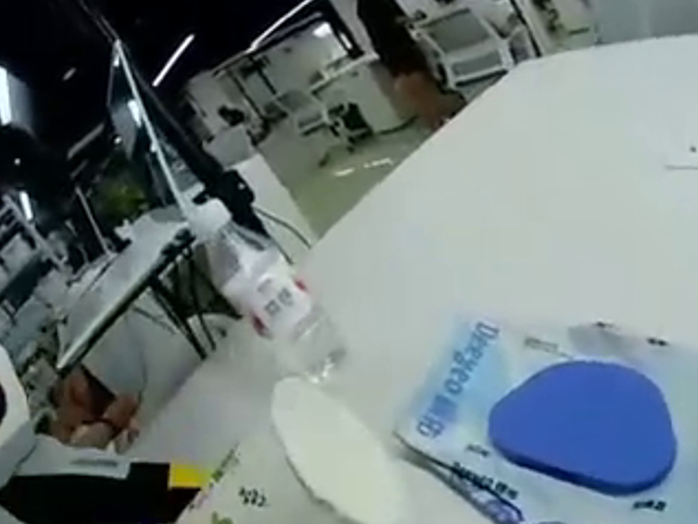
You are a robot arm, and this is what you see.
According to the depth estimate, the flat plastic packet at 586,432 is 21 centimetres from the camera.
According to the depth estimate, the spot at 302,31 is 485 centimetres from the camera.
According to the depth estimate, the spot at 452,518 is 22 centimetres from the camera.
